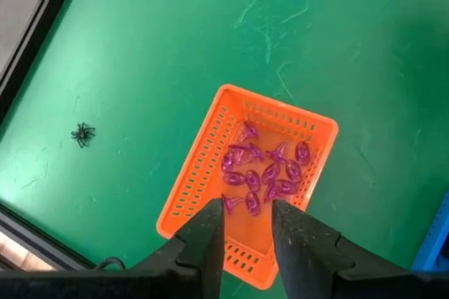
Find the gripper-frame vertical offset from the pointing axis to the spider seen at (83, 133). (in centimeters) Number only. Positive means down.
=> 3.6
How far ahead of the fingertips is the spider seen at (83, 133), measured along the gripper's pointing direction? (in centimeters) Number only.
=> 26.0
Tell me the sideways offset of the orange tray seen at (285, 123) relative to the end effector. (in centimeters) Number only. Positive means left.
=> -5.0
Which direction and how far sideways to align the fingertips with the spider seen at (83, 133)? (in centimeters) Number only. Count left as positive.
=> 19.0
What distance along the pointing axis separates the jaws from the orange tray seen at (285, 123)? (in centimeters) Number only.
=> 17.4
